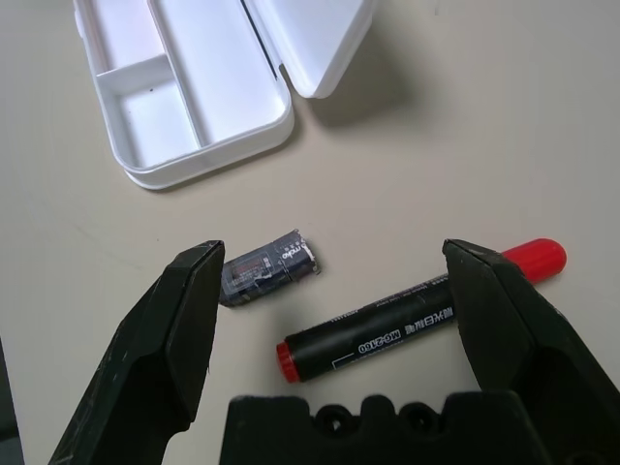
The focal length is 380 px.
Question: Which is closer to where the photo was taken from, pixel (139,61) or pixel (573,442)?
A: pixel (573,442)
B: pixel (139,61)
Answer: A: pixel (573,442)

Question: Which is closer to where the photo was taken from, pixel (454,63) or pixel (346,347)?
A: pixel (454,63)
B: pixel (346,347)
Answer: B: pixel (346,347)

Question: Depth to pixel (438,327), please.
A: 16.5 centimeters
B: 36.1 centimeters
C: 78.8 centimeters
Answer: A: 16.5 centimeters

Question: Next, the distance between pixel (33,393) and pixel (139,61).
A: 28.5 centimeters
B: 16.0 centimeters
Answer: B: 16.0 centimeters

Question: How far into the scene is pixel (449,336), counting from the camera?
A: 16.4 centimeters
B: 9.7 centimeters
C: 5.7 centimeters
D: 27.9 centimeters
Answer: A: 16.4 centimeters

